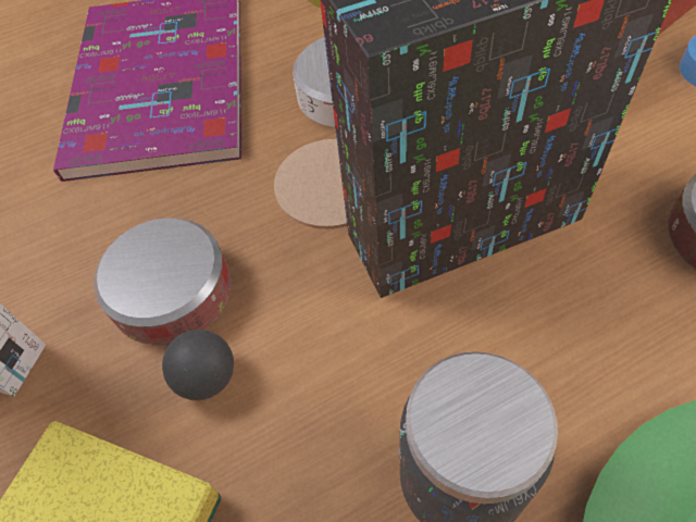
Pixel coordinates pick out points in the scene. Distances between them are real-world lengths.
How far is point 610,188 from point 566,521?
0.792 ft

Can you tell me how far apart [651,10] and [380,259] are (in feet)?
0.628

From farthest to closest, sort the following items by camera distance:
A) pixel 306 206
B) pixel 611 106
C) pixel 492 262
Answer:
pixel 306 206, pixel 492 262, pixel 611 106

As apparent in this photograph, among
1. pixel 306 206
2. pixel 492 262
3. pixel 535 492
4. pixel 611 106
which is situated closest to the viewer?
pixel 535 492

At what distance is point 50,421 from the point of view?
0.384m

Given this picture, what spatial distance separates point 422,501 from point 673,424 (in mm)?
157

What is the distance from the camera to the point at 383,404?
375 millimetres

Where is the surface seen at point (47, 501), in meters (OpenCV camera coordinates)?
(-0.162, 0.130, 0.331)

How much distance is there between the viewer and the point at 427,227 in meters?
0.368

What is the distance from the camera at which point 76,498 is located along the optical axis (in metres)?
0.330

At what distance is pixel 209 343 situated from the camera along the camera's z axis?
36.2 cm

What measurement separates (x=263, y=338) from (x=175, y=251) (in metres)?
0.082

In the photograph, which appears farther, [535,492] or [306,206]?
[306,206]

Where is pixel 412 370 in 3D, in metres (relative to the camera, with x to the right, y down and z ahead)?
(0.041, 0.069, 0.385)

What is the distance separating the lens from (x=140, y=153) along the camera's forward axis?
1.595 feet

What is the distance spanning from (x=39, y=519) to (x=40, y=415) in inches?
3.07

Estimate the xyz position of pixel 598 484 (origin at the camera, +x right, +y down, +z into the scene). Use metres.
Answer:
(0.134, 0.119, 0.327)

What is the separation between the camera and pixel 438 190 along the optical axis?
0.342 metres

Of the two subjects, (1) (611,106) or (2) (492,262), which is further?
(2) (492,262)

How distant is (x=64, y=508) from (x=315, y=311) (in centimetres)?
18.4

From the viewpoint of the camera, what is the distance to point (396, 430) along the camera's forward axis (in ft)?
1.198

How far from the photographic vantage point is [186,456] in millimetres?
365
